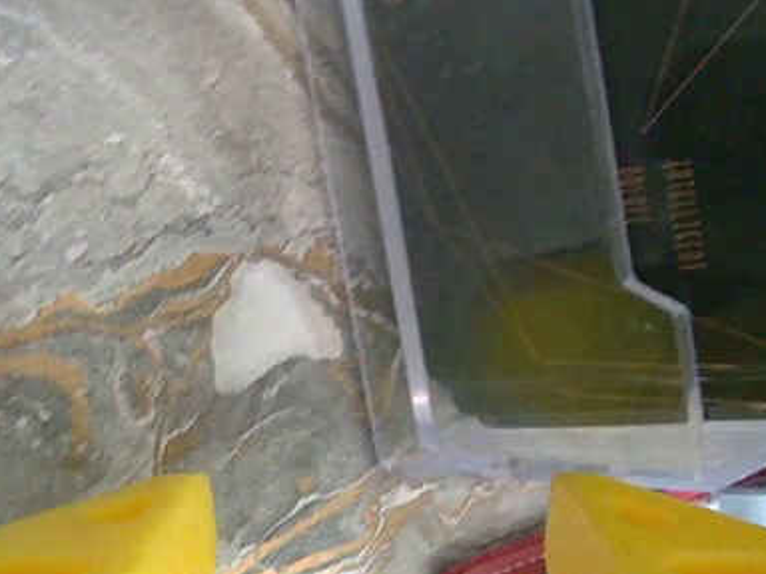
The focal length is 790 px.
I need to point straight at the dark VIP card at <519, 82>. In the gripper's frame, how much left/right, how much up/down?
Right: 1.8 centimeters / up: 4.4 centimeters
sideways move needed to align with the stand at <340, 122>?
Left: 0.6 centimeters
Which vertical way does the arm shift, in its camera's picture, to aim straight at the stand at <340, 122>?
Up
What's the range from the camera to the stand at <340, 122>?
Roughly 12.3 centimeters
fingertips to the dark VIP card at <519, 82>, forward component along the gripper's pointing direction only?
Roughly 3.2 centimeters
